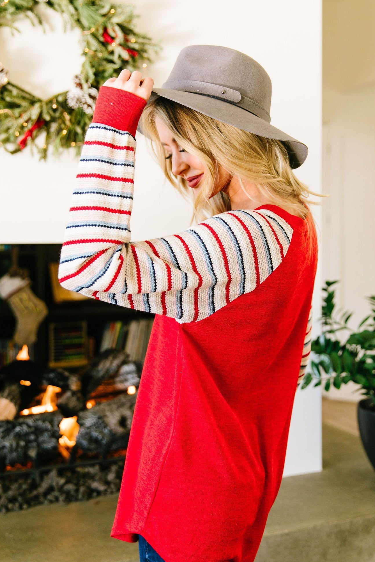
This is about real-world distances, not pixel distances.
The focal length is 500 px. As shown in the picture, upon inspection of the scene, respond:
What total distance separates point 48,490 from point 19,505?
11 cm

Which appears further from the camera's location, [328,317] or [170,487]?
[328,317]

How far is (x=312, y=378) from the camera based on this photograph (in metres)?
1.84

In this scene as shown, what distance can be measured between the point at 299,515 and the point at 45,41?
5.73ft

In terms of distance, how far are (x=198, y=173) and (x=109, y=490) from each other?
1342 mm

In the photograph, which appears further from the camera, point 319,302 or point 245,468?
point 319,302

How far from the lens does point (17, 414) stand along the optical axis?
5.79 feet

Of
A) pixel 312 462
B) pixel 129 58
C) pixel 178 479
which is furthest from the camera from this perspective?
pixel 312 462

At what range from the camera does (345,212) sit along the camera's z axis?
11.4 ft

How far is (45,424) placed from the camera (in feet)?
5.77

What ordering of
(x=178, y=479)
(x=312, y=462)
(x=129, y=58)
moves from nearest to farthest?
(x=178, y=479), (x=129, y=58), (x=312, y=462)

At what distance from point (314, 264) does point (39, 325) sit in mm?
1251

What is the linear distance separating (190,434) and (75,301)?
1182 mm

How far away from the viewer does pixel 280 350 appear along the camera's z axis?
81 cm

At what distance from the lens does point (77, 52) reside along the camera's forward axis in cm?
165

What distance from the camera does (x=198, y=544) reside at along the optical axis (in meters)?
0.74

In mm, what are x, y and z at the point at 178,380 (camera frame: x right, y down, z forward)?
(-13, 144, 721)

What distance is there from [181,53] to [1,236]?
1.01m

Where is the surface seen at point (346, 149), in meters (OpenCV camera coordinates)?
(1.10, -0.90, 3.45)

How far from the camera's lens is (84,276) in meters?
0.61

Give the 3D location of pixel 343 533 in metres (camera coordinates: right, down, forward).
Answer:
(0.50, 0.81, 1.58)

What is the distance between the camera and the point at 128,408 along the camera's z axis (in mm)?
1831
